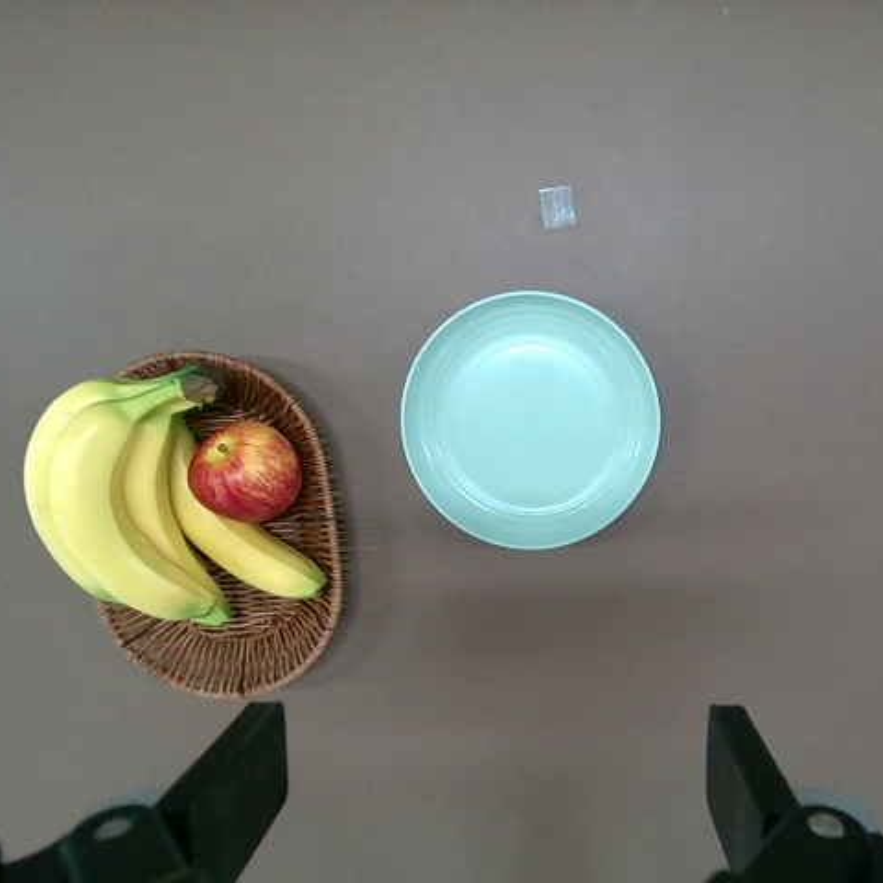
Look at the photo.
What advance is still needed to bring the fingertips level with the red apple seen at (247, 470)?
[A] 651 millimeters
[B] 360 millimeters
[B] 360 millimeters
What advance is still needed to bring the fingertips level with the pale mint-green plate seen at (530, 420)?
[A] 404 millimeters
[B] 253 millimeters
[A] 404 millimeters
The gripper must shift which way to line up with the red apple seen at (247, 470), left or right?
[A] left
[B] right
[A] left
